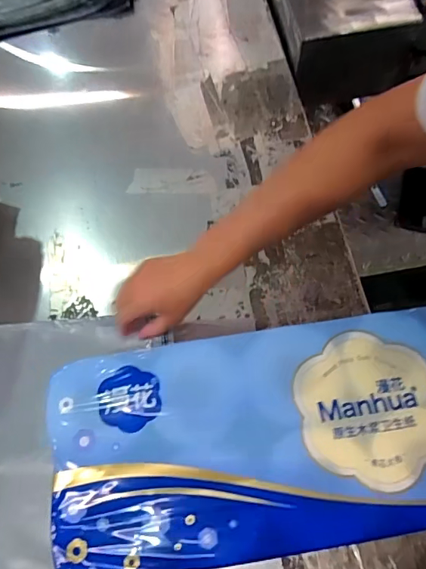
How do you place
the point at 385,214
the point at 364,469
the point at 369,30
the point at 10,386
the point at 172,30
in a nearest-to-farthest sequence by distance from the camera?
the point at 364,469, the point at 10,386, the point at 369,30, the point at 172,30, the point at 385,214

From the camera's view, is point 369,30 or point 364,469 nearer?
point 364,469

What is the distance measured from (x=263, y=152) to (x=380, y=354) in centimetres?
38.6

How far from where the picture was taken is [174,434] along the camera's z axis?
434 mm

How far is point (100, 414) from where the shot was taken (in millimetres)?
439

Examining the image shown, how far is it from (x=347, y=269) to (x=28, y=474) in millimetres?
488

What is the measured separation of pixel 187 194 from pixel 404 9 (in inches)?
17.60

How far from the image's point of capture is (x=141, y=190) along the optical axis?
27.23 inches

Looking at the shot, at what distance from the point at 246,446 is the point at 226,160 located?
1.460ft

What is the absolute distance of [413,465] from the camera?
1.365 ft

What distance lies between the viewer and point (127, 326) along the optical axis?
19.72 inches

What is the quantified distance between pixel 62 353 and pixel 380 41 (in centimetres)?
71.0

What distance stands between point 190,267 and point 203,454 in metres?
0.188

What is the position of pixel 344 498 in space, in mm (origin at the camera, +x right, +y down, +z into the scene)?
(121, 196, 407)

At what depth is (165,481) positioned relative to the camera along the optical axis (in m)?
0.413

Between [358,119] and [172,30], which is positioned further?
[172,30]

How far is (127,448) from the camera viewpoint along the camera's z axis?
0.428m

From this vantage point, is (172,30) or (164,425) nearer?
(164,425)

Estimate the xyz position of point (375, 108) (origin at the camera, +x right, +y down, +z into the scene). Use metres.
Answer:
(0.150, -0.162, 0.411)

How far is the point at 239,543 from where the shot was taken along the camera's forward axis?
0.395 meters

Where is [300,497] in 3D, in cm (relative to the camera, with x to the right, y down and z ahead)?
(8.0, 19.6, 40.9)

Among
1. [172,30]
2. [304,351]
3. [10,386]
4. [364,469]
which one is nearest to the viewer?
[364,469]

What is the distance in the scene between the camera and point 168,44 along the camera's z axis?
797 mm
